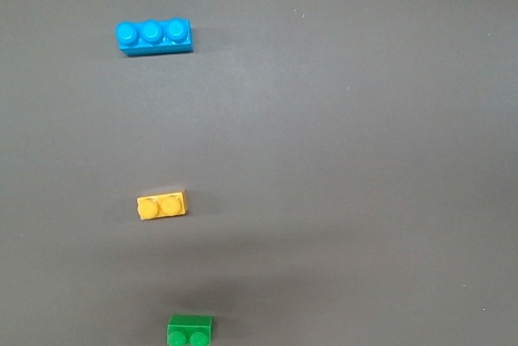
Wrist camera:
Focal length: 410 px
[INFO] viewer distance to the blue three-stud brick at (154, 35) (centimeters): 52.2
[INFO] camera depth of the green two-stud brick at (189, 332) (centimeters): 59.9
[INFO] the green two-stud brick at (189, 332) length estimate (centimeters): 6.4
